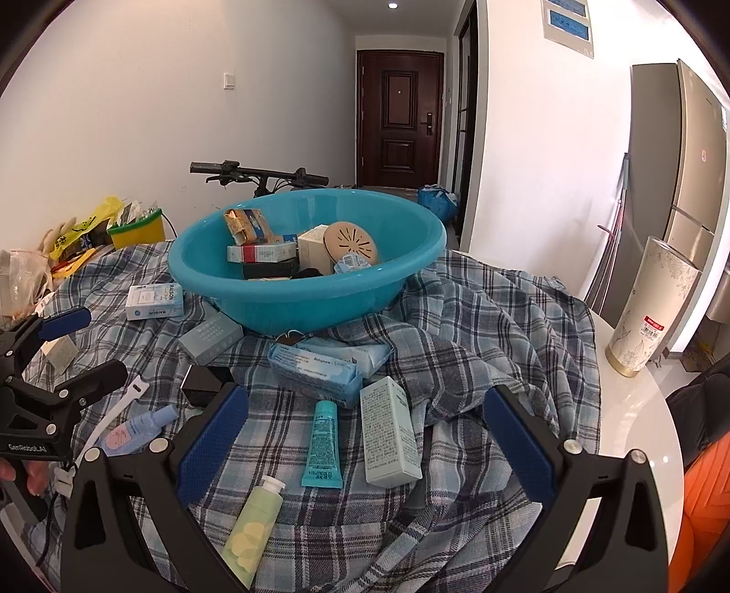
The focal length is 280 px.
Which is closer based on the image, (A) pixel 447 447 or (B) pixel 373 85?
(A) pixel 447 447

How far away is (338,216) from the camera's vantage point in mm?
473

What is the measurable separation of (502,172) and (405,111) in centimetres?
285.4

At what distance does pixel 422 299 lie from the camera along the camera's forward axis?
0.313m

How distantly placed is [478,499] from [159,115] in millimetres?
1303

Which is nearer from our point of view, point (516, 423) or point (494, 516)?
point (516, 423)

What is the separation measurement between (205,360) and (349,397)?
0.160 meters

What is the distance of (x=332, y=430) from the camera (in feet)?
0.641

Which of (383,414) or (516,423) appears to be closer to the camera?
(516,423)

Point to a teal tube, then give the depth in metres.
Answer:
[323,445], 0.185 metres

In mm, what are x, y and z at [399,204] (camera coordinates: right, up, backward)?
(55, 153, -408)

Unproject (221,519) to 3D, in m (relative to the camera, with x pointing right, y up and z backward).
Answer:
(-0.101, -0.152, -0.136)

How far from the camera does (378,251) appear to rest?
1.412ft

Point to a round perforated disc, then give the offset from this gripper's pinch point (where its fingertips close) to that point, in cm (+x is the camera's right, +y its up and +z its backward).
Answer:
[350,243], offset (-1.8, 11.7, -23.4)

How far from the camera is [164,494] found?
0.137ft

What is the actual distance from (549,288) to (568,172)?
4.296 ft

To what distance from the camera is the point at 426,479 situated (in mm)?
162

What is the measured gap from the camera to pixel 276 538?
132mm

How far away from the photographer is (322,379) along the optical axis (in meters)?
0.207
